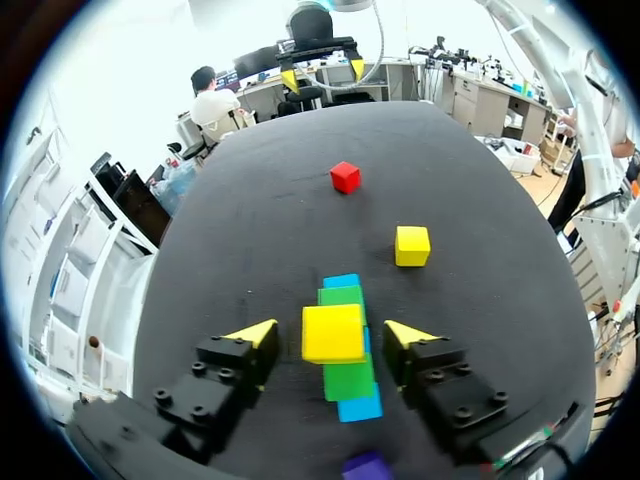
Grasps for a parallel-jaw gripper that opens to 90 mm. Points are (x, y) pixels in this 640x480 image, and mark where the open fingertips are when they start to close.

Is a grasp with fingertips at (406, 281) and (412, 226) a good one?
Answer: Yes

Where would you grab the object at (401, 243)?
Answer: [[385, 251], [432, 252]]

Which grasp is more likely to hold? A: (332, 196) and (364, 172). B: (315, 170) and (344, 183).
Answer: A

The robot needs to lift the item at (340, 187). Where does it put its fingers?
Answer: [[321, 180], [372, 184]]

